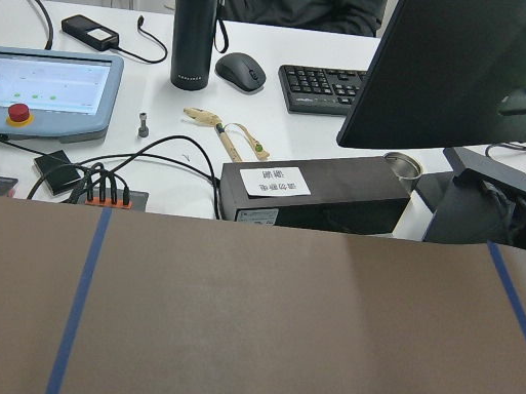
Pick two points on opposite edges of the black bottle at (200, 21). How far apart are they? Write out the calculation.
Physical size ≈ 6.7 cm
Opposite edges: (175, 20), (215, 23)
Apparent size = √((215 − 175)² + (23 − 20)²) = 40 px
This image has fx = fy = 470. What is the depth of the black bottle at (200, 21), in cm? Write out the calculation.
Distance = focal length × physical size / apparent size = 470 × 6.7 / 40 = 78.7 cm
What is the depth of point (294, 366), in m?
0.378
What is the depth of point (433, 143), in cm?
56.2
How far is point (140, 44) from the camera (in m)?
0.961
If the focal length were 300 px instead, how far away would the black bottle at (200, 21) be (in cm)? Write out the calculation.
Distance = focal length × physical size / apparent size = 300 × 6.7 / 40 = 50.2 cm
